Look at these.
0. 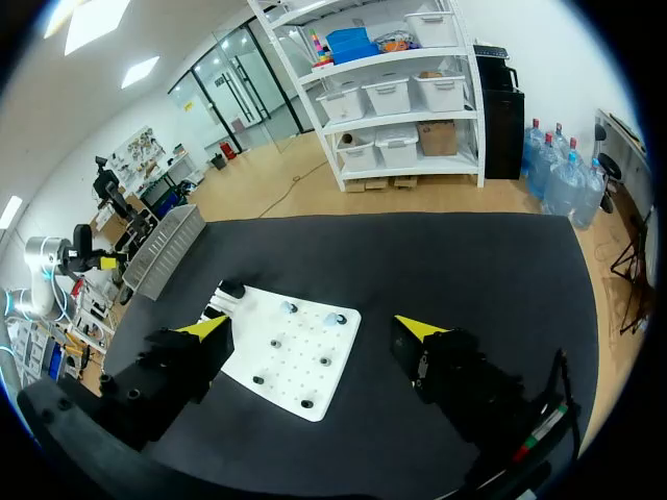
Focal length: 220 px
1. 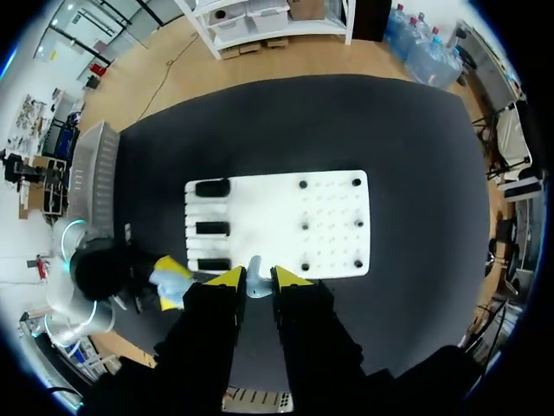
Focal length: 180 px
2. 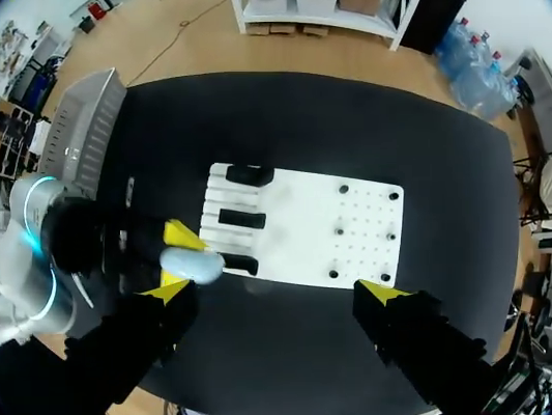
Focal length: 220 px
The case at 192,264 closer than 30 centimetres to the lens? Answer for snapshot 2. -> Yes
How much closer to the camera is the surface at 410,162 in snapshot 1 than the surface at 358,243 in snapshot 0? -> 13.7 centimetres
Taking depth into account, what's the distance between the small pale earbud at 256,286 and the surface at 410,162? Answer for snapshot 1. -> Around 30.5 centimetres
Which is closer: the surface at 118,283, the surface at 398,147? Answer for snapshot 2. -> The surface at 118,283
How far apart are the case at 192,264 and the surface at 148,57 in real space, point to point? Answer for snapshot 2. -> Around 203.4 centimetres
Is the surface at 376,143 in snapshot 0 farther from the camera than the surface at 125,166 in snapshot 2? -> Yes
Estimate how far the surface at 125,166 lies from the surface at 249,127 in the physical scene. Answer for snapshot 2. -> Around 24.9 centimetres
